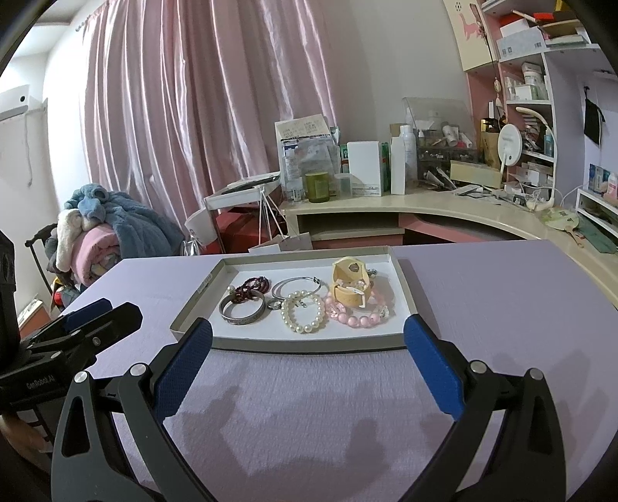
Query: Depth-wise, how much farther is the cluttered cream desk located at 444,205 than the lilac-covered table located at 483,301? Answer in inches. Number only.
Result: 15.1
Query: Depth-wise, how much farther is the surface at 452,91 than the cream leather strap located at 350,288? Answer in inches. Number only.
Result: 20.4
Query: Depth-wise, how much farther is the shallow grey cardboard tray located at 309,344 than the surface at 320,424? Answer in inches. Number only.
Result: 2.5
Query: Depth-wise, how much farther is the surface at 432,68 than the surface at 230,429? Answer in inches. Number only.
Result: 23.7
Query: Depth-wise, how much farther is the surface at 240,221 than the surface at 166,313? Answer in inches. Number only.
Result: 20.7
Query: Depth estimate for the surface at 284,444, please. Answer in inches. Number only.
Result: 5.9
